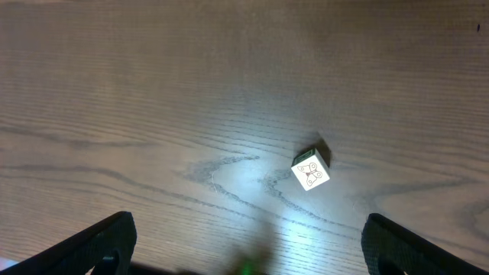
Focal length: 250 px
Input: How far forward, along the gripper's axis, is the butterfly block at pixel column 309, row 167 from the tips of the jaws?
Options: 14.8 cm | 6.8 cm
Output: 14.8 cm
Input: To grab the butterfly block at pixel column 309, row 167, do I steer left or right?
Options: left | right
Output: right
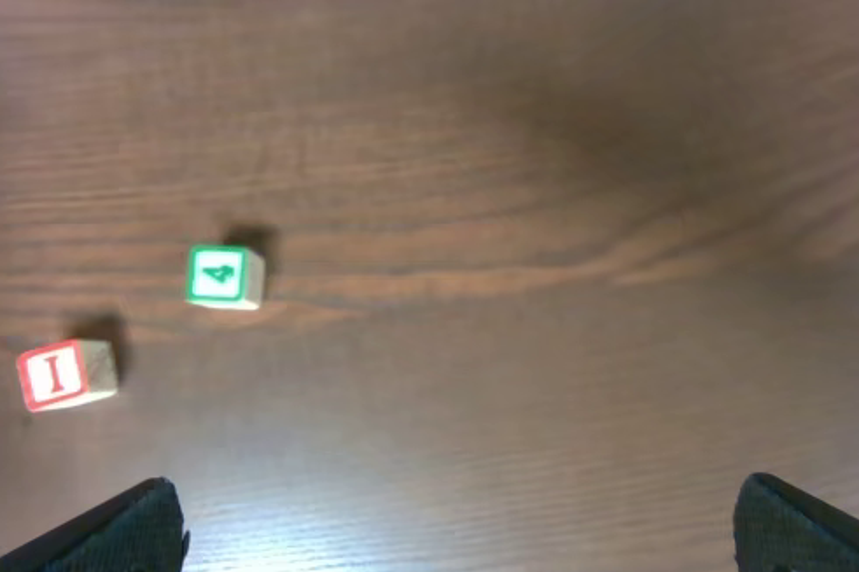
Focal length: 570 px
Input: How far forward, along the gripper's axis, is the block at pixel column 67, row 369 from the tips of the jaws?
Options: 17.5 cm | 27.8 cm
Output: 17.5 cm
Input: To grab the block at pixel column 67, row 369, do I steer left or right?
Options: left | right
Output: left
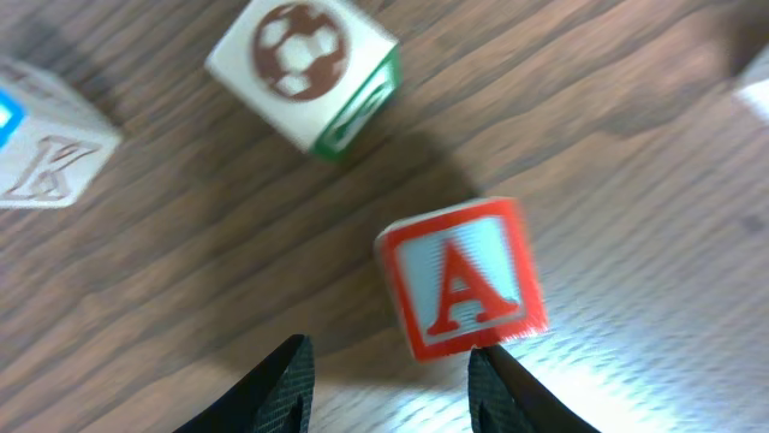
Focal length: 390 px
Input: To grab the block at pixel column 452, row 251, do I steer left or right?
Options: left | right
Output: right
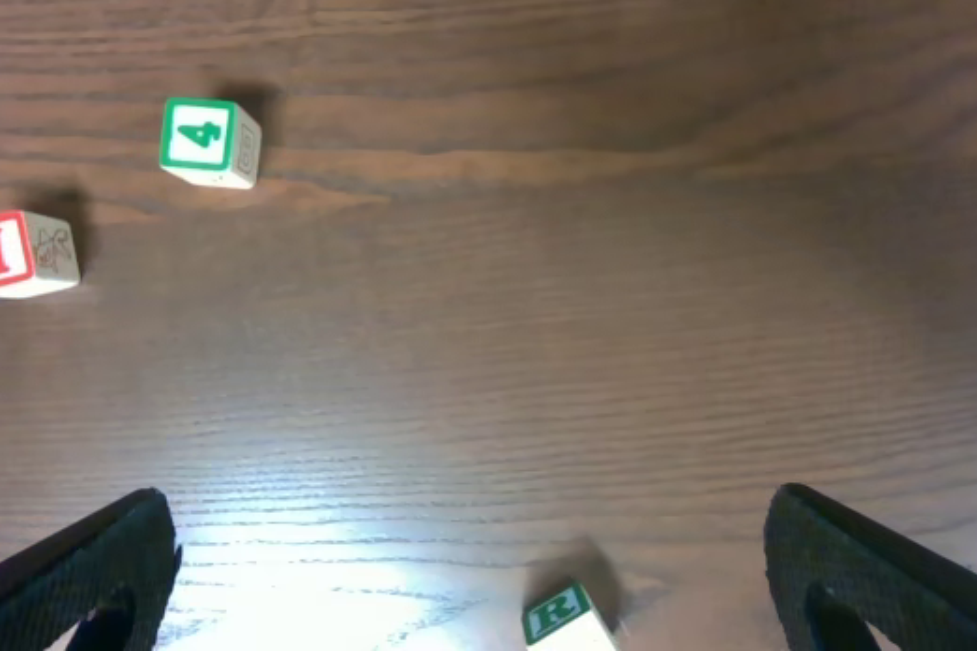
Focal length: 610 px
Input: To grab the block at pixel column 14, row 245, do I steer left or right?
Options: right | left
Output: left
